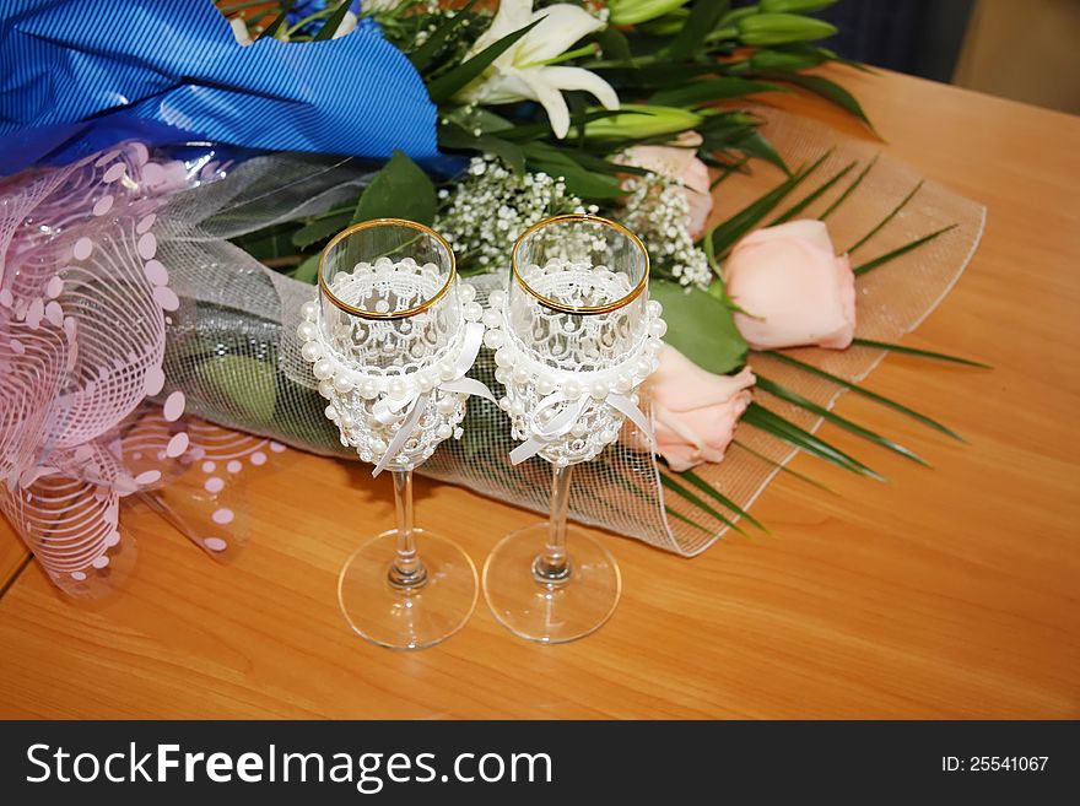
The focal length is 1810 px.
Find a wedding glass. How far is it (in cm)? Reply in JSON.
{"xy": [568, 406], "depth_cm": 75.0}
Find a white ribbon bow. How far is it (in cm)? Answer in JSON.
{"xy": [421, 398], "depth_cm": 74.8}
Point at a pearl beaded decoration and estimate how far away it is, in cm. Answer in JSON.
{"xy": [572, 371], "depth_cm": 74.7}
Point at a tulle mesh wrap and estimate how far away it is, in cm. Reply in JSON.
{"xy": [613, 485], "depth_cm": 87.9}
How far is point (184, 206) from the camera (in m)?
0.87
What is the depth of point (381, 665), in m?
0.84
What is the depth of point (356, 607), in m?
0.87
